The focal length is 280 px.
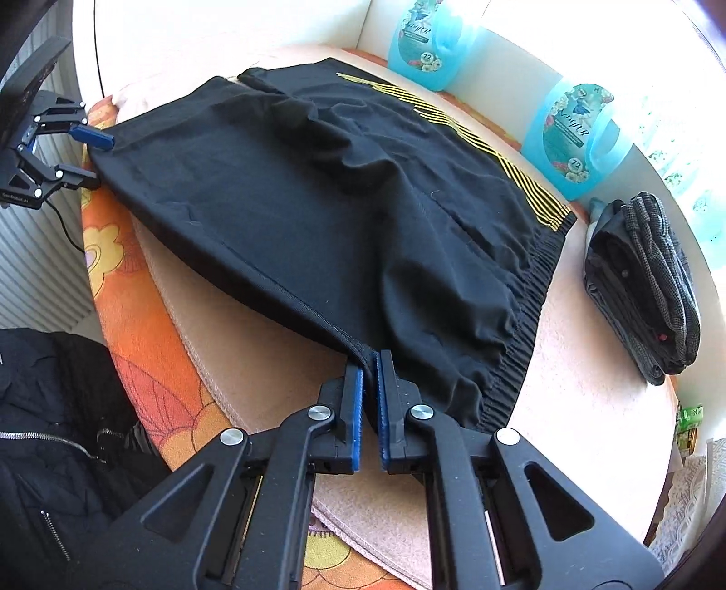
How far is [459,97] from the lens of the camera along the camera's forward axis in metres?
0.467

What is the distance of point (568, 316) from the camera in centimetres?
23.1

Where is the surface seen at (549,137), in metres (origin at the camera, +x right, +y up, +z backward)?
(0.310, 0.251, -0.337)

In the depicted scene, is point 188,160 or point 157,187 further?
point 188,160

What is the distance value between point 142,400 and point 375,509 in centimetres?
14.4

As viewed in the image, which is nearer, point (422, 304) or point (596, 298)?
point (422, 304)

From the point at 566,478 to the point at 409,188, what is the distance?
18.5cm

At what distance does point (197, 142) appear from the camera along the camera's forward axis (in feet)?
0.643

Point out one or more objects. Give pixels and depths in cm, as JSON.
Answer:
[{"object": "black pants", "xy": [317, 204], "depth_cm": 19.3}]

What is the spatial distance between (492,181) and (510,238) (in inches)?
2.90

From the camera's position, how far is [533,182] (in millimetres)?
316

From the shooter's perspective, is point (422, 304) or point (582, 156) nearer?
point (422, 304)

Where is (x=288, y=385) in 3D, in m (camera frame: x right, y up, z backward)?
(-0.040, -0.052, -0.139)

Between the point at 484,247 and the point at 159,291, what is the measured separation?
248 millimetres

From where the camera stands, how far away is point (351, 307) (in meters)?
0.165

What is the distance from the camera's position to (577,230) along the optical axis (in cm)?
33.0

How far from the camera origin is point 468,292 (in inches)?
6.72

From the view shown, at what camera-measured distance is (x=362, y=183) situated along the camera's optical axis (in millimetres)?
196
